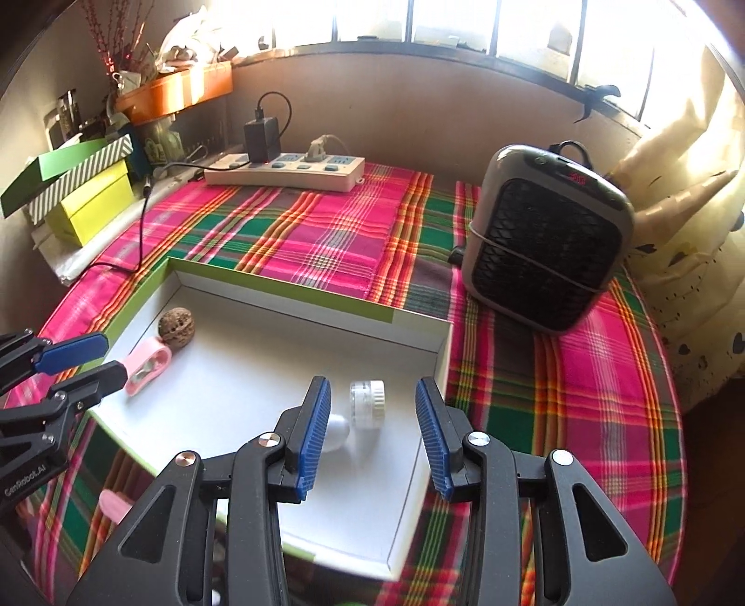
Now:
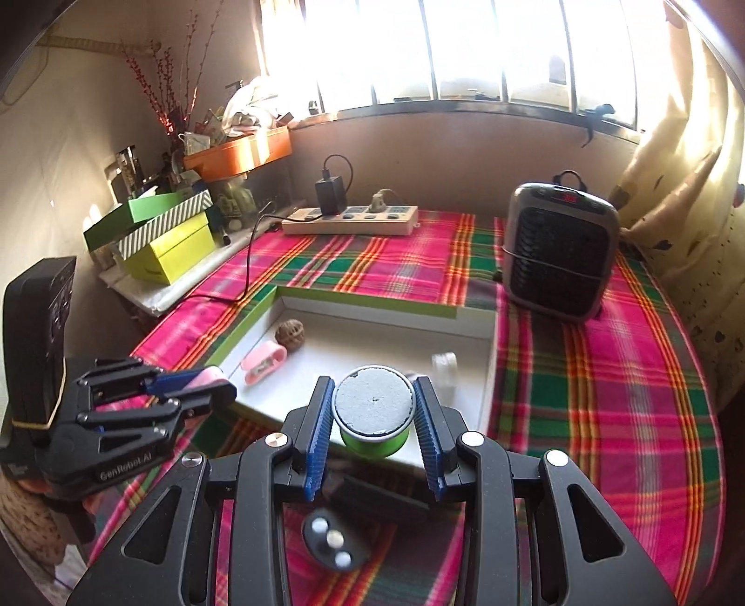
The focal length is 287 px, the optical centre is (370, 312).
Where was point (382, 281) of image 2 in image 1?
[303, 252]
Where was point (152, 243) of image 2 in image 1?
[64, 200]
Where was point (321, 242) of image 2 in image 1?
[244, 195]
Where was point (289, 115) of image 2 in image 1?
[234, 50]
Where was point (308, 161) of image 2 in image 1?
[248, 101]
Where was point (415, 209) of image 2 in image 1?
[360, 161]
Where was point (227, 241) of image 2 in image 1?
[147, 192]
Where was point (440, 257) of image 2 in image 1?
[382, 223]
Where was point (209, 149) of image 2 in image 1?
[139, 89]
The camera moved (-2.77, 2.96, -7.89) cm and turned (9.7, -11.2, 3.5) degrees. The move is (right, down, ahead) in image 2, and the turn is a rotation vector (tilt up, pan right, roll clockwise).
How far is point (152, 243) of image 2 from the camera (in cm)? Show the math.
In image 1: (64, 200)
Lens distortion: too large to triangulate
Depth ≈ 40.7 cm
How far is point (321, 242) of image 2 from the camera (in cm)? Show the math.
In image 1: (244, 195)
Lens distortion: too large to triangulate
Depth ≈ 47.9 cm
